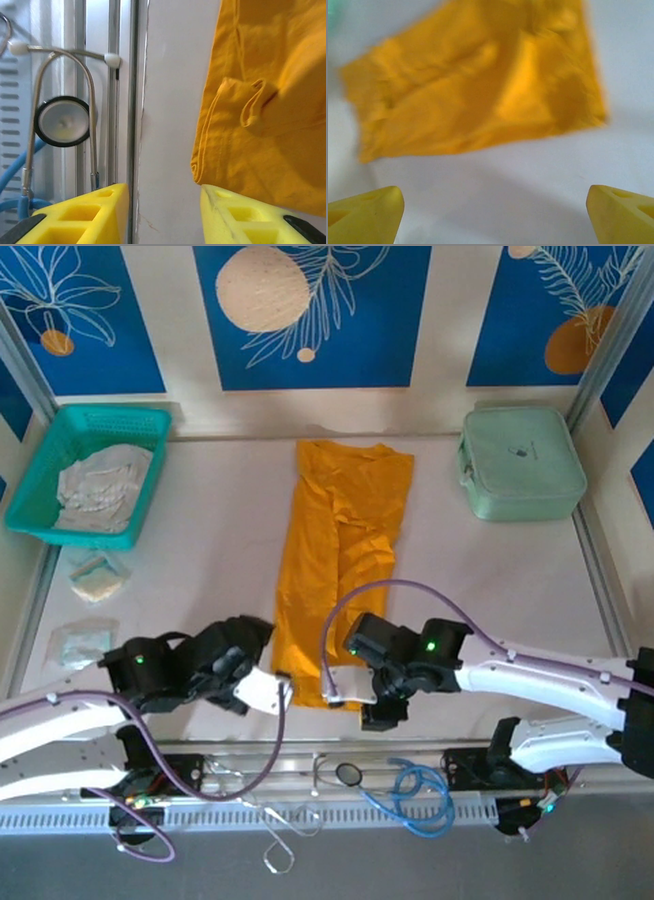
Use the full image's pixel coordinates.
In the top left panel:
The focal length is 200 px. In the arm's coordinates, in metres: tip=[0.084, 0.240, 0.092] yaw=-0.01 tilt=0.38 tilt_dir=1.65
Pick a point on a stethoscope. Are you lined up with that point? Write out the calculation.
Stethoscope: at (63, 121)
Going straight down, the gripper lands at: (167, 152)
Offset right in the image ≈ -0.088 m
Offset up in the image ≈ 0.027 m
Image right, in the arm's axes = (cos(yaw), sin(yaw)) = (cos(-0.01), sin(-0.01)) = (1.000, -0.010)
Image up, in the arm's axes = (-sin(yaw), cos(yaw)) = (0.010, 1.000)
Move = offset right × image right + offset up × image up = -0.088 × (1.000, -0.010) + 0.027 × (0.010, 1.000) = (-0.088, 0.028) m
New position = tip + move = (0.084, 0.240) + (-0.088, 0.028) = (-0.004, 0.268) m
Length of the move = √((-0.088)² + 0.028²) = 0.092 m
Lined up (within 0.02 m)? 0.092 ≥ 0.02, so no
